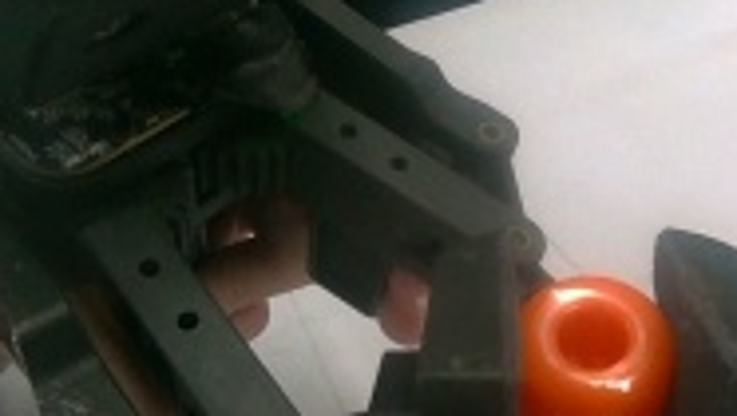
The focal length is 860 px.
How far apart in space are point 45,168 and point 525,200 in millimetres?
232

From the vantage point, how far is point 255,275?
18.5 centimetres

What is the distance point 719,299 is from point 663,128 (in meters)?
0.304

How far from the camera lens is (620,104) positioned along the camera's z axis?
0.387m

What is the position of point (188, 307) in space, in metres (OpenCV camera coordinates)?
(-0.025, 0.014, 0.127)

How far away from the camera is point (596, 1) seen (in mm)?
494

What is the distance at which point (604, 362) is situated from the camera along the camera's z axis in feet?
0.270

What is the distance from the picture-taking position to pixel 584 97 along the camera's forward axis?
15.73 inches

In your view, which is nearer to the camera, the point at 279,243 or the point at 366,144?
the point at 366,144

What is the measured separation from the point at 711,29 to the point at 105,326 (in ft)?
1.262

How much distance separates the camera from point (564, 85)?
0.414 meters

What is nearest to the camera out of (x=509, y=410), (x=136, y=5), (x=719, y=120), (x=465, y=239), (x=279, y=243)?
(x=509, y=410)

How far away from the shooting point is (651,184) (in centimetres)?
32.6

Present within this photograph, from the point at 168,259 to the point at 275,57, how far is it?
0.039 meters

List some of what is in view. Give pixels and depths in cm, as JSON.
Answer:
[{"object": "orange stamp", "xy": [584, 350], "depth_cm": 8.2}]

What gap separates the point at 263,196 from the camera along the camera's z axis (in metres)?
0.167

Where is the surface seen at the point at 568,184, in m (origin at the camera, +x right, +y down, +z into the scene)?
(0.081, -0.010, 0.340)

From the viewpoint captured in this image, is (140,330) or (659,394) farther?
(140,330)
